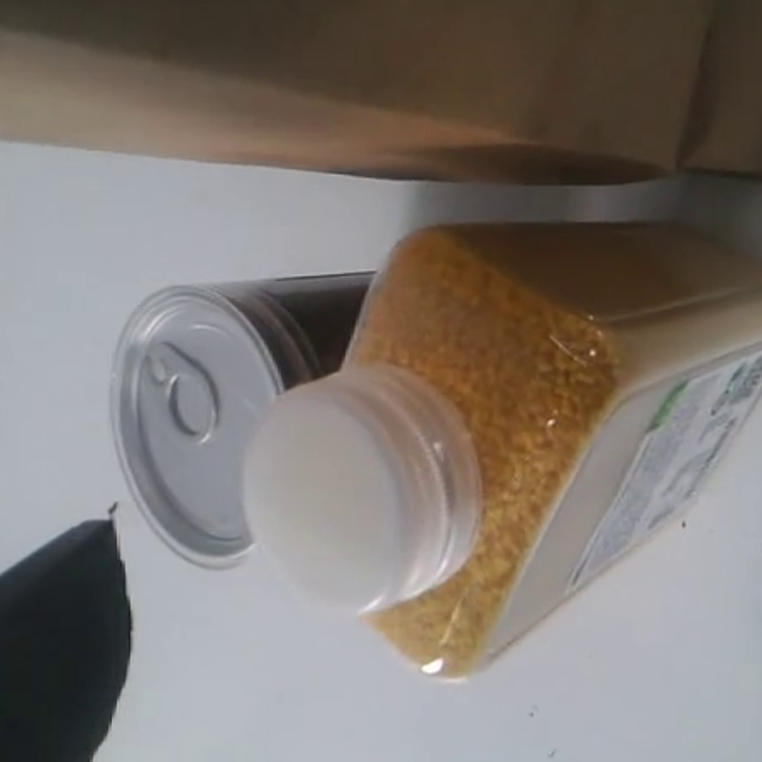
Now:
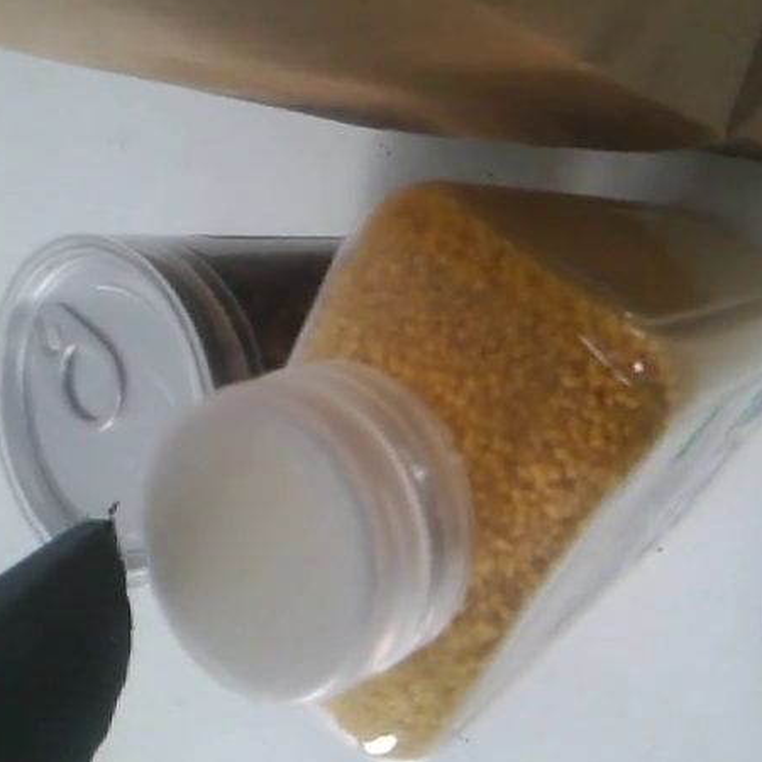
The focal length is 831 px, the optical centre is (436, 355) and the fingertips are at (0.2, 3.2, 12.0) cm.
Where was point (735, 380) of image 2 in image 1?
[688, 361]
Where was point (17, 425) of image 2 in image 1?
[134, 442]
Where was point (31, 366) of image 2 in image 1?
[142, 394]
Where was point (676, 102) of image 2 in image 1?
[615, 149]
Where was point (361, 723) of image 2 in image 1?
[417, 650]
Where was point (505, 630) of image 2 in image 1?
[517, 564]
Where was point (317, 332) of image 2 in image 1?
[360, 345]
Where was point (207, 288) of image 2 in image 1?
[278, 321]
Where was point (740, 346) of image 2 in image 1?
[690, 335]
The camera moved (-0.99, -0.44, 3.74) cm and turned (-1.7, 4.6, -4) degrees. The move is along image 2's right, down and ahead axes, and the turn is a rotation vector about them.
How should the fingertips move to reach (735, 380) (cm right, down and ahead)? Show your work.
In image 1: (688, 361)
Lens distortion: small
Corrected for the turn = (688, 361) rotated by (1.7, -4.6, 4) degrees = (617, 351)
Parallax in x = 617 − 735 = -118 px
Pixels from centre = 617 − 436 = 181 px
Depth = (focal length × move right − pixels from centre × move ahead) ÷ parallax = (831 × (-0.99) − 181 × 3.74) ÷ (-118) = (-822.69 − 676.94) ÷ (-118) = -1499.63 ÷ (-118) = 12.7 cm
Right of the camera = (x − centre x) × depth ÷ focal length = (735 − 436) × 12.7 ÷ 831 = 4.6 cm
Down from the camera = (y − centre y) × depth ÷ focal length = (380 − 355) × 12.7 ÷ 831 = 0.4 cm
From the fingertips = (right, down, depth) − fingertips = (4.6, 0.4, 12.7) − (0.2, 3.2, 12.0) = (4.4, -2.8, 0.7) cm
If I closed now, would that point be between the fingertips? no
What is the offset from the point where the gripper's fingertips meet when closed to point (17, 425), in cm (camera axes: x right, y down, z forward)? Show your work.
In image 1: (134, 442)
Lens distortion: small, but the shift is too small to rely on once the turn is undone
Depth by eye ≈ 19.1 cm
Right of the camera = (x − centre x) × depth ÷ focal length = (17 − 436) × 19.1 ÷ 831 = -9.6 cm
Down from the camera = (y − centre y) × depth ÷ focal length = (425 − 355) × 19.1 ÷ 831 = 1.6 cm
From the fingertips = (right, down, depth) − fingertips = (-9.6, 1.6, 19.1) − (0.2, 3.2, 12.0) = (-9.8, -1.6, 7.1) cm
If I closed now, would that point be between the fingertips? no
